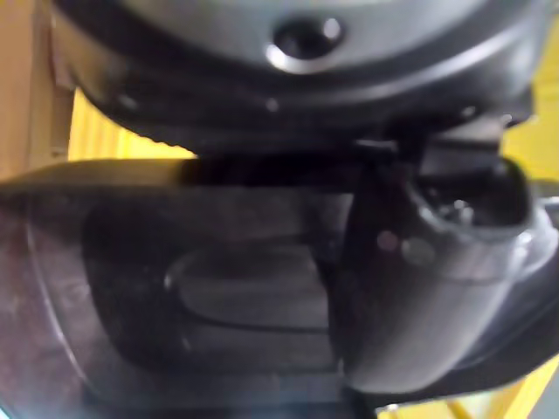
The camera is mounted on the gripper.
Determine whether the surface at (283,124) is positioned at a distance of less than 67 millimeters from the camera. Yes.
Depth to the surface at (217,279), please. 103 millimeters.
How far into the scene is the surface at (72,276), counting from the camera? 100 millimeters.
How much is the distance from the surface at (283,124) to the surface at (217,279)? 72 millimeters.
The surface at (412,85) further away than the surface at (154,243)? No.
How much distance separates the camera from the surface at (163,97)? 50 millimeters.
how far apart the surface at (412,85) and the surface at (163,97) 45 millimeters.
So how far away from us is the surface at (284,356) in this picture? 122 millimeters.
